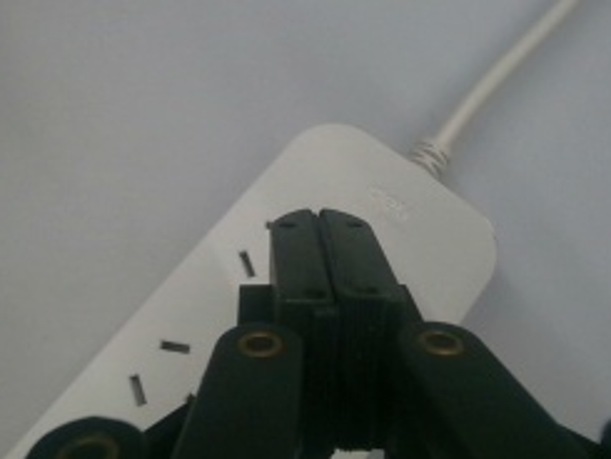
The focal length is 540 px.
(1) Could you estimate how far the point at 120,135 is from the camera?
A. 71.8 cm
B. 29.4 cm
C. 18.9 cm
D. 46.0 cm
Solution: C. 18.9 cm
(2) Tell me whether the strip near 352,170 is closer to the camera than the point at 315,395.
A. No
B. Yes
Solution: A. No
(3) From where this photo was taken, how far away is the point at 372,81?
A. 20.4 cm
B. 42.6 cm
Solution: A. 20.4 cm
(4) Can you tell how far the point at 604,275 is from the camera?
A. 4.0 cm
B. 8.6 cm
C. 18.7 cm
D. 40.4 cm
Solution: C. 18.7 cm
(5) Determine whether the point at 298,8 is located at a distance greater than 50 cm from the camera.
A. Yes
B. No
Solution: B. No
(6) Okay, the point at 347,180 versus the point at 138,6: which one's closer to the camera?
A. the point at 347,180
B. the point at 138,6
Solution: A. the point at 347,180
